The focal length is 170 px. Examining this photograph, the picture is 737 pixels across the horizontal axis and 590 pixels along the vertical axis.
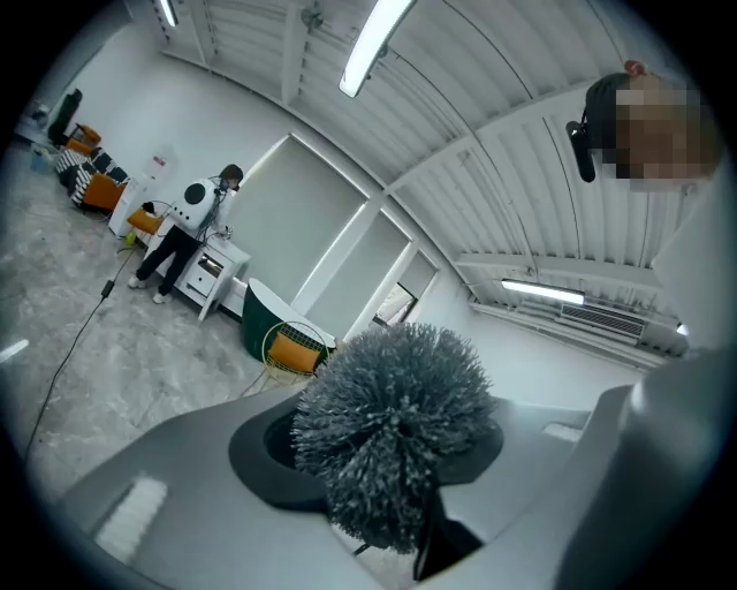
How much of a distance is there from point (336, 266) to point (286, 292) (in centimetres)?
78.3

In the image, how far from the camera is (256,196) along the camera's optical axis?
1.82 metres

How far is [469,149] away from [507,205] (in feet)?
2.33

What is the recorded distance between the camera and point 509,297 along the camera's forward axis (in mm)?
2817

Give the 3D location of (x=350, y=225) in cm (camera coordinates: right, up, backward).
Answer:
(-23.6, 100.1, -234.1)

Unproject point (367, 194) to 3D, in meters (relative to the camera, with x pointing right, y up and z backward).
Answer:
(0.007, 1.476, -2.301)

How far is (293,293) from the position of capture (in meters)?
2.29

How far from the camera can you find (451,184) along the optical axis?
1685 millimetres

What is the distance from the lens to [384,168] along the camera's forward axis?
202.0 centimetres

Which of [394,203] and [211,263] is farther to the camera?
[394,203]

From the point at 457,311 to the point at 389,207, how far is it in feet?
8.04

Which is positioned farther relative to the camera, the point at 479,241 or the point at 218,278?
the point at 479,241

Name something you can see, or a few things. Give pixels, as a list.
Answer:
- toilet brush (394, 421)

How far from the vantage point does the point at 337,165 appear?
2033 millimetres

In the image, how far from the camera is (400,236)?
2710 mm

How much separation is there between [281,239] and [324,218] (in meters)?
0.64

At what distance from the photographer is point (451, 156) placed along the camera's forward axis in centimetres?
118.8

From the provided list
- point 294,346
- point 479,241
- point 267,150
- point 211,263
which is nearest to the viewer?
point 294,346
